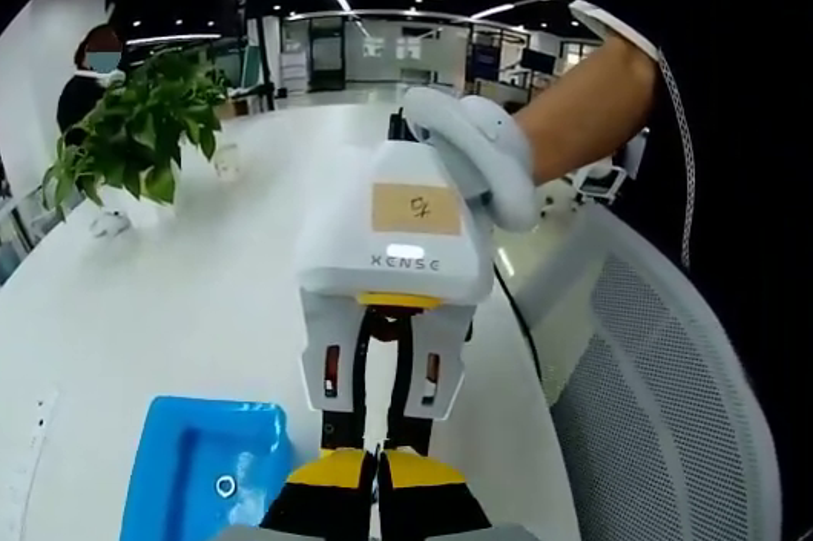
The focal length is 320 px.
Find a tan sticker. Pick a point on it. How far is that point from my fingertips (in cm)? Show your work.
Where the fingertips would meet: pixel (382, 456), depth ≈ 11.6 cm
Tan sticker: pixel (425, 210), depth ≈ 8.9 cm
Ahead = object depth - fingertip depth = 8.9 - 11.6 = -2.7 cm
Right of the fingertips ≈ 1.1 cm
Down from the fingertips ≈ -8.5 cm
Straight-line distance = √(ahead² + right² + down²) = √((-2.7)² + 1.1² + (-8.5)²) = 9.0 cm
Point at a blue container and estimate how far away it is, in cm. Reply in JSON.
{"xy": [215, 460], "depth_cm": 23.2}
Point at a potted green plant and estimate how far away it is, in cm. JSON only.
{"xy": [126, 146], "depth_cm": 36.6}
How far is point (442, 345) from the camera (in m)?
0.152
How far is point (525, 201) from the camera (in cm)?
9.3
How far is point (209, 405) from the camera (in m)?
0.221
